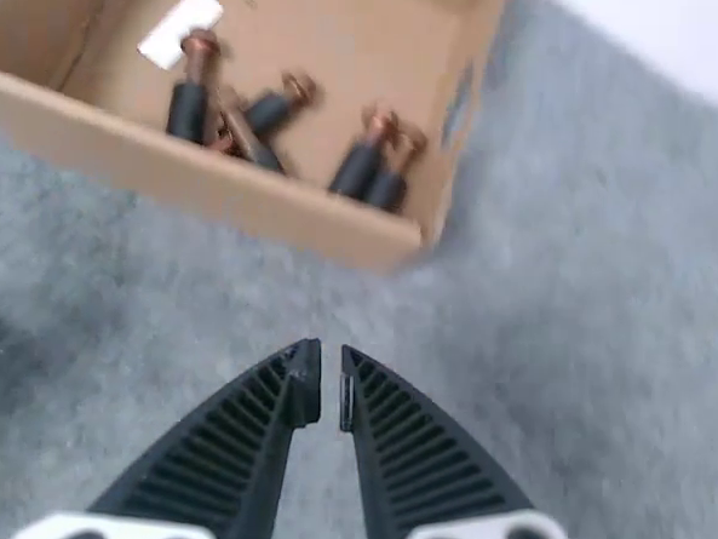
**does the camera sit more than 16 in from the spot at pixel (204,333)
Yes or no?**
no

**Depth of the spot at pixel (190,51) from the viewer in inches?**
The depth is 10.9 in.

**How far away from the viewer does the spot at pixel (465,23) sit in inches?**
12.6 in from the camera.

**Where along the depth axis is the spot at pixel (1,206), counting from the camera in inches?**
10.0 in, roughly.

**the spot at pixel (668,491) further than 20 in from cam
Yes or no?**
no

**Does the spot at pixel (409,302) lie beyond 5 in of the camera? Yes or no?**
yes

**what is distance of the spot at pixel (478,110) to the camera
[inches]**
Depth: 12.6 in.

